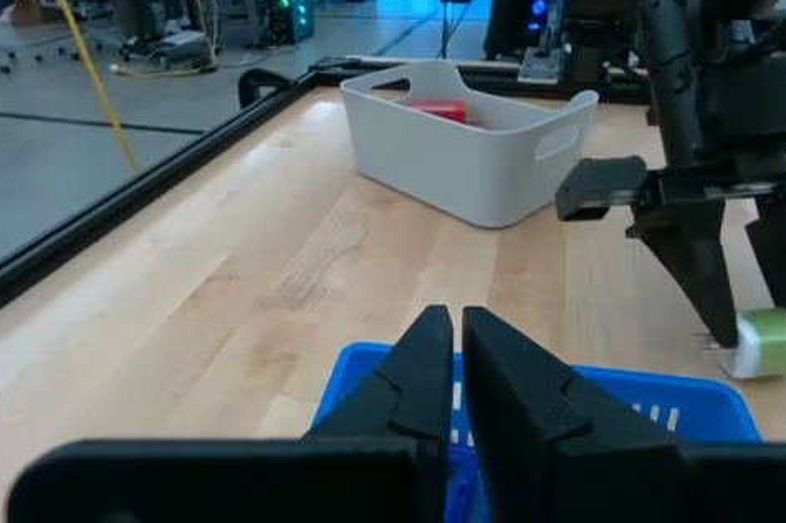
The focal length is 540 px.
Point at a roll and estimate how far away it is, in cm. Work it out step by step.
Position in the image: (771, 341)
Edge pixels: (768, 308), (768, 376)
Apparent size = 376 - 308 = 68 px
Actual size ≈ 3.5 cm
Depth = focal length × actual size / apparent size = 540 × 3.5 / 68 = 27.8 cm
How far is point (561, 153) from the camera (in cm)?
41.7
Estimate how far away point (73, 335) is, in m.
0.323
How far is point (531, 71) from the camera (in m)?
0.722
